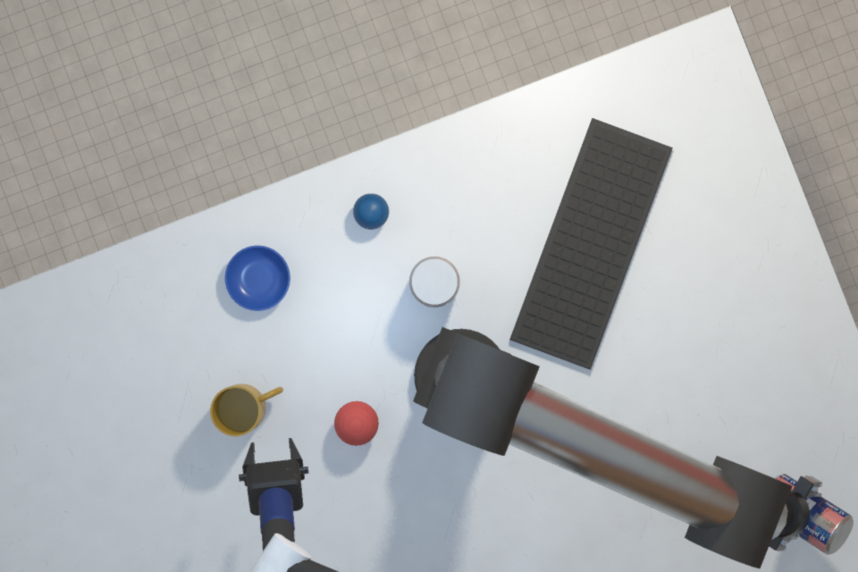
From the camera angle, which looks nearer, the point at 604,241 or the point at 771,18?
the point at 604,241

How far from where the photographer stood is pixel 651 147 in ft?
8.491

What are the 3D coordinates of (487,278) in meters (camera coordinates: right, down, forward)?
(0.089, -0.012, 2.602)

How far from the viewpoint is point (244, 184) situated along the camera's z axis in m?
3.544

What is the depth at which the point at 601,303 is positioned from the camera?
2584mm

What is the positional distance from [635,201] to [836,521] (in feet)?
1.816

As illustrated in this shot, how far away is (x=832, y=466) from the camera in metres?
2.596

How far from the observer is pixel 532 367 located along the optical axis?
205.4 cm

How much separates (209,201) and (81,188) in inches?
10.44

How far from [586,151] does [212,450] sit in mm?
724

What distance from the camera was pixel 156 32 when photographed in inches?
139.77

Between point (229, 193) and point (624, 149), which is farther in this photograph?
point (229, 193)

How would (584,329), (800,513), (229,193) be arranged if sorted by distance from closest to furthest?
1. (800,513)
2. (584,329)
3. (229,193)

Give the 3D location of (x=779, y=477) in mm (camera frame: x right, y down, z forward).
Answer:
(508, 277, 2487)

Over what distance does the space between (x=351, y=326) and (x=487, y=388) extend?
60.3 centimetres

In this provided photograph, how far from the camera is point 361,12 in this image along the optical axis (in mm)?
3551

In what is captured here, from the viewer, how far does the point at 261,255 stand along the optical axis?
8.511 feet
